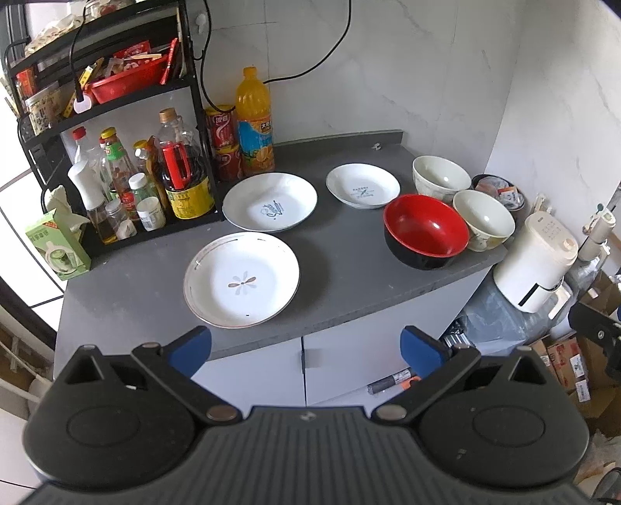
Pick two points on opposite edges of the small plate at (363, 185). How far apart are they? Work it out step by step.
Actual span ≈ 17.6 cm
Edges: (326, 186), (400, 186)
Span in the image = 400 − 326 = 74 px
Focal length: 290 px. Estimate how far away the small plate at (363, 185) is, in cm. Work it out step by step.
Depth = focal length × actual span ÷ span in the image = 290 × 17.6 ÷ 74 = 69.0 cm
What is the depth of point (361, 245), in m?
0.568
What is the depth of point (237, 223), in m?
0.576
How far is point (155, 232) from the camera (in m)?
0.581
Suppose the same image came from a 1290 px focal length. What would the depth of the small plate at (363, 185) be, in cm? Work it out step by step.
Depth = focal length × actual span ÷ span in the image = 1290 × 17.6 ÷ 74 = 306.8 cm
